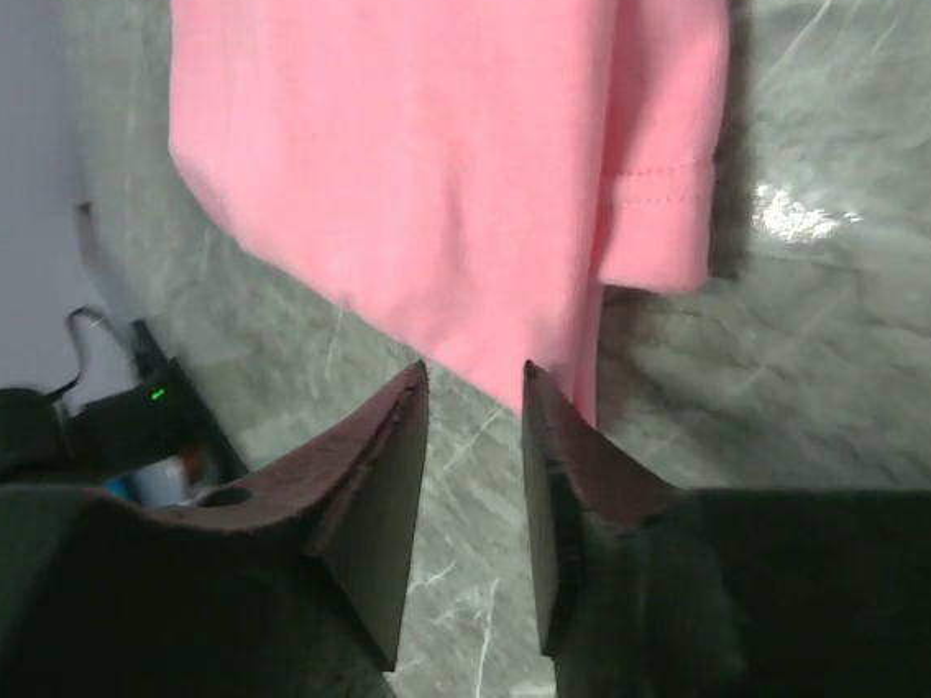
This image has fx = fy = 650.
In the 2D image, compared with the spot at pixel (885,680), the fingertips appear higher.
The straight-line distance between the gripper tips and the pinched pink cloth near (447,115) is 6 centimetres.
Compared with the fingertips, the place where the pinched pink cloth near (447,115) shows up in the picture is higher.
